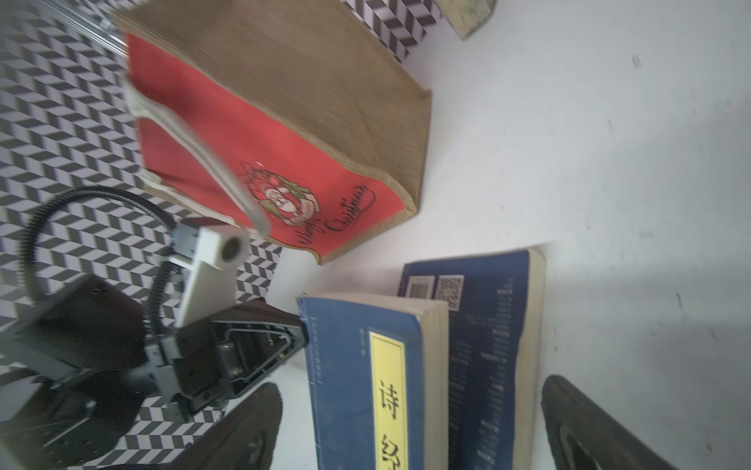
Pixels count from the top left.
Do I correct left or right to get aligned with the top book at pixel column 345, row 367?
Left
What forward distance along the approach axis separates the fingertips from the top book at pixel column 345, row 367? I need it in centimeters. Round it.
~4 centimeters
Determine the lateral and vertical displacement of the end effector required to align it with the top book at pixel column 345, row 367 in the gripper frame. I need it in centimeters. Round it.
Left 3 centimeters; down 4 centimeters
